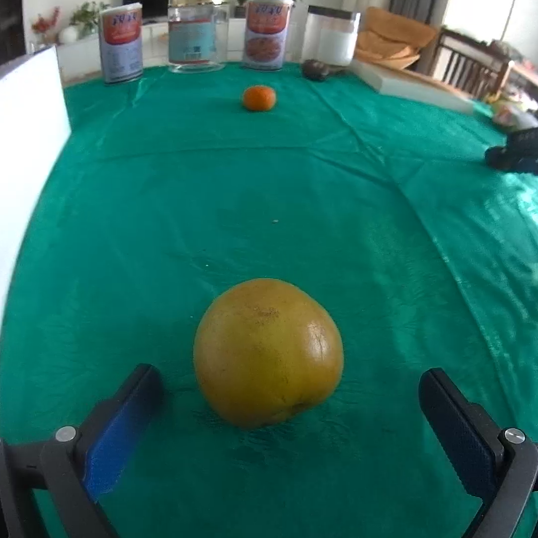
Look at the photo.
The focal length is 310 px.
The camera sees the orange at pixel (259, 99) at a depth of 0.259 meters.
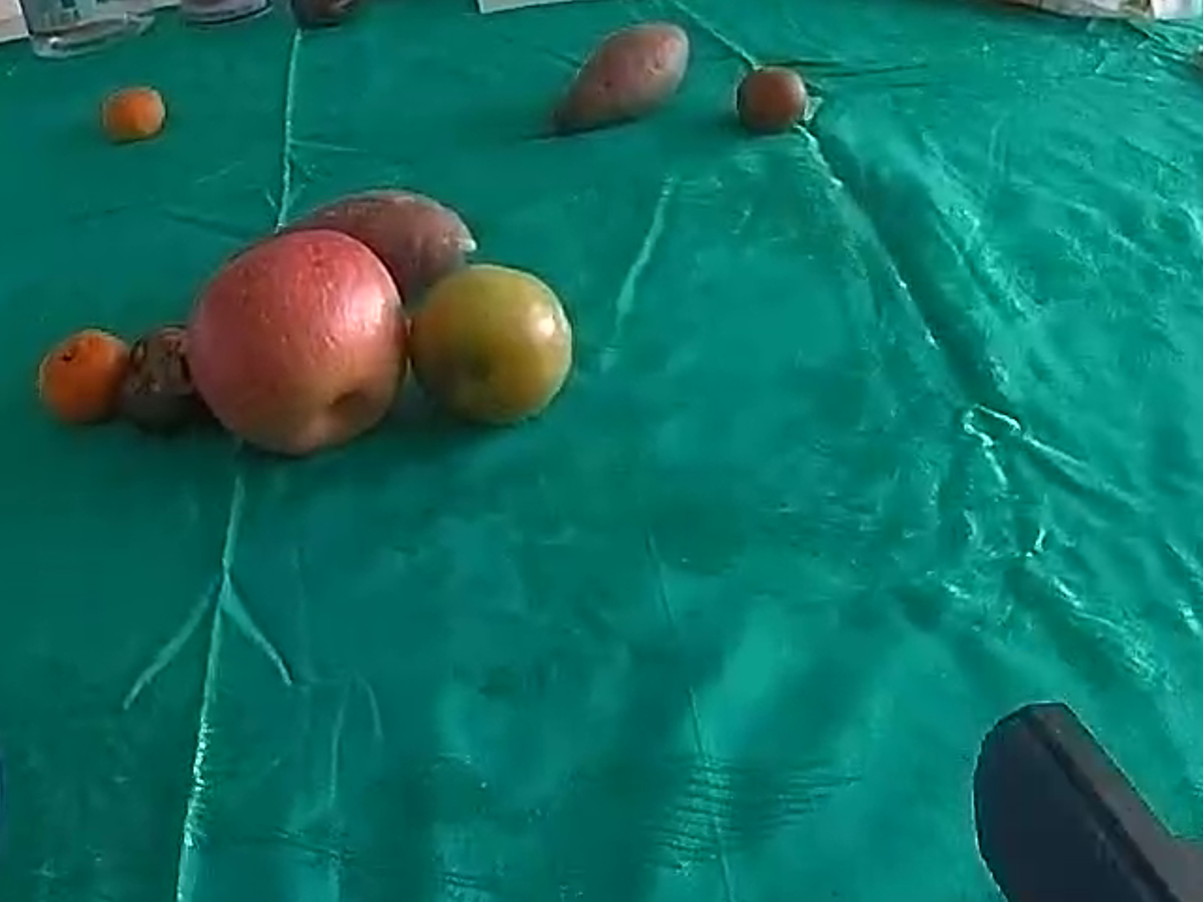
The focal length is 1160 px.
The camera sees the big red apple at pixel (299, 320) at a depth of 0.332 meters.
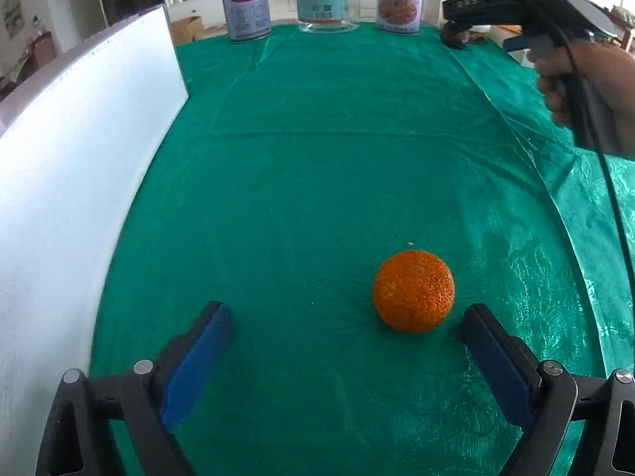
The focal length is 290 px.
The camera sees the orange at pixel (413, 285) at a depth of 0.100 meters.
